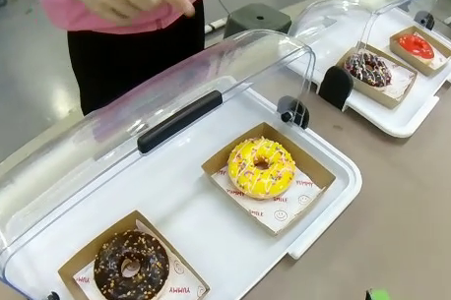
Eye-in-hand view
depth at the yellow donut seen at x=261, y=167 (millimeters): 514
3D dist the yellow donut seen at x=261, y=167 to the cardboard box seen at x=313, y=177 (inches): 3
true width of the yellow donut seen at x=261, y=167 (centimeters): 9
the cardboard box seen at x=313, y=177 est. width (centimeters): 14
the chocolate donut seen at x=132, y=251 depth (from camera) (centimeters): 40
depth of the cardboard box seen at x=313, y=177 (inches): 20
